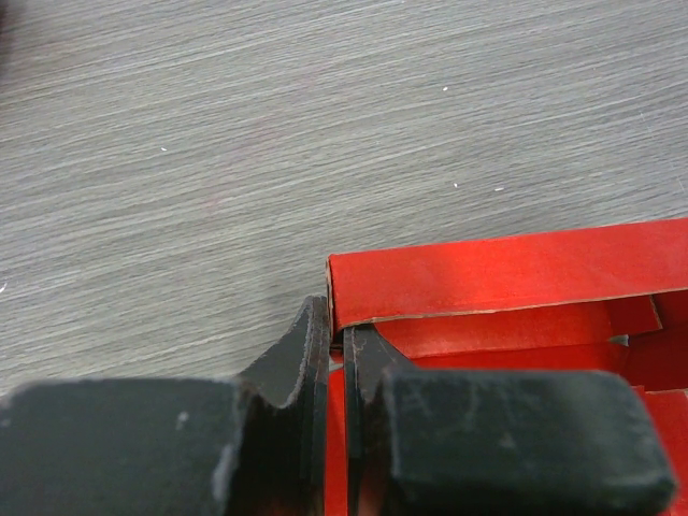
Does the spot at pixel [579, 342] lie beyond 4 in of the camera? Yep
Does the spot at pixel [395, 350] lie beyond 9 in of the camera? Nope
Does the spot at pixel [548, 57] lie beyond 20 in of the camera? Nope
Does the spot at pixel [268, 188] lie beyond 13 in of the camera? Nope
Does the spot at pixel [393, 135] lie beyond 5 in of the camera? Yep
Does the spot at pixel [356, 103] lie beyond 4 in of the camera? Yep
